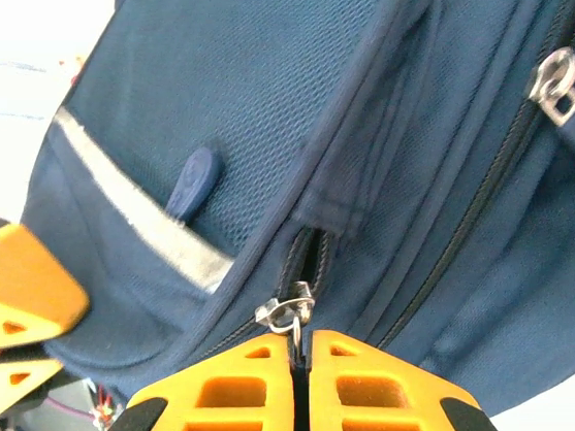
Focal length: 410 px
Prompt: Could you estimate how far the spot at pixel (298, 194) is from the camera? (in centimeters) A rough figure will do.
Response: 8 cm.

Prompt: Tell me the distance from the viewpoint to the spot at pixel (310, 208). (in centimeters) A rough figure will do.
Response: Roughly 8 cm.

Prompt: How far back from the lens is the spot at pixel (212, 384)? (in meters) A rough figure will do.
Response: Looks like 0.07 m.

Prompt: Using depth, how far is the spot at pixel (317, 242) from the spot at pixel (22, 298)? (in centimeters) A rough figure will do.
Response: Approximately 10 cm.

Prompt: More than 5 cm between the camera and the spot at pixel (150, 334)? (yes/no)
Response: yes

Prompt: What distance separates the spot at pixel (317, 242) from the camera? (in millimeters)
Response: Close to 88 mm.

